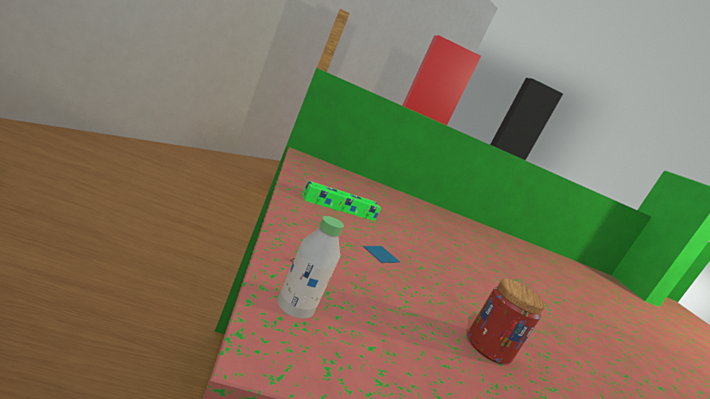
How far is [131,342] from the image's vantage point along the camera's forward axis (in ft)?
4.647

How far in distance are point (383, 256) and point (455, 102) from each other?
6.751 feet

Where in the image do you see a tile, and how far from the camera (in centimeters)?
[381, 254], 87.7 centimeters

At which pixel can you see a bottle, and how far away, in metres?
(311, 270), 0.538 metres

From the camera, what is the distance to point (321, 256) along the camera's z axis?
0.533 m

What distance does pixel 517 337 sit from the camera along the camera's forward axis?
649 mm

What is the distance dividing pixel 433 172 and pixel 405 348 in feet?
3.114

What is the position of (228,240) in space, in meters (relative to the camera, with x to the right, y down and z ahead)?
(-0.702, 0.227, 2.312)

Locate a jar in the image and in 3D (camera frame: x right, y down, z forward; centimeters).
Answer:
[505, 321], at (23.4, 19.0, 64.6)

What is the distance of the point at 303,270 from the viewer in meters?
0.541

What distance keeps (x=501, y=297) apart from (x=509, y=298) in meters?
0.014

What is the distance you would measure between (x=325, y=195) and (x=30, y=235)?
1435 mm

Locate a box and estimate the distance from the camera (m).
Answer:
(341, 201), 1.014 m

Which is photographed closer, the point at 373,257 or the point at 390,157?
the point at 373,257

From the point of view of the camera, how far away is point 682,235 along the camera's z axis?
4.790 ft

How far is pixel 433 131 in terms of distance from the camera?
142.4 cm

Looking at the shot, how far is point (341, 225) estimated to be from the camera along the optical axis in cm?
54.8

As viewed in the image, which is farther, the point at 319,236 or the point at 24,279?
the point at 24,279

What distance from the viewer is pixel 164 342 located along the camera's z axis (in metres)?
1.475

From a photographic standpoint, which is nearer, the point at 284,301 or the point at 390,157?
the point at 284,301

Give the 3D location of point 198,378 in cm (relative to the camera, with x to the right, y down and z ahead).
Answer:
(-52.4, 60.1, 139.5)
